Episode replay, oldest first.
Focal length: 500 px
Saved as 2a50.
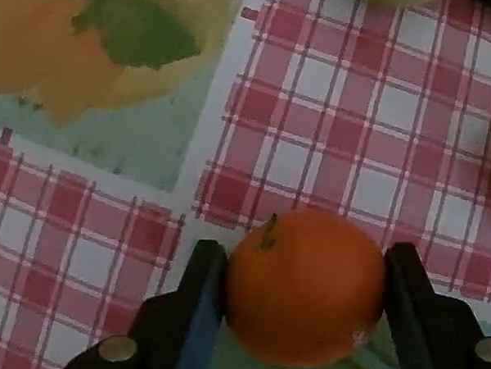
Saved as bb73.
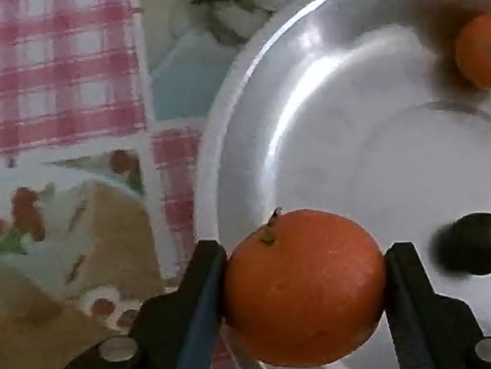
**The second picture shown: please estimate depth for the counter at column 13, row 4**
I'd estimate 21.6 cm.

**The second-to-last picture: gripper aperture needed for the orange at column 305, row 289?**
Approximately 3.6 cm.

